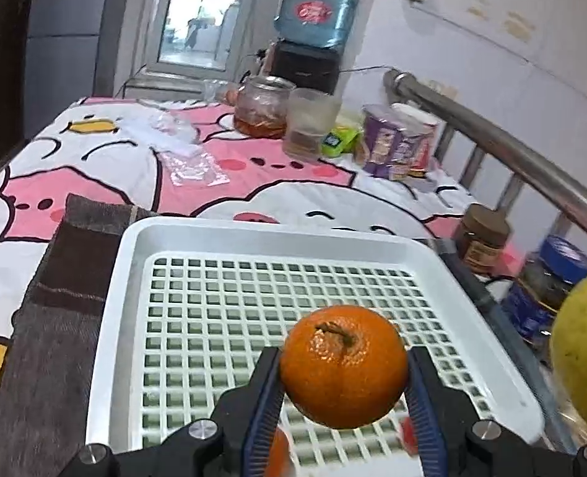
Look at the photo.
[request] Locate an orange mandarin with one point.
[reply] (343, 366)
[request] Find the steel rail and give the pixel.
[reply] (565, 179)
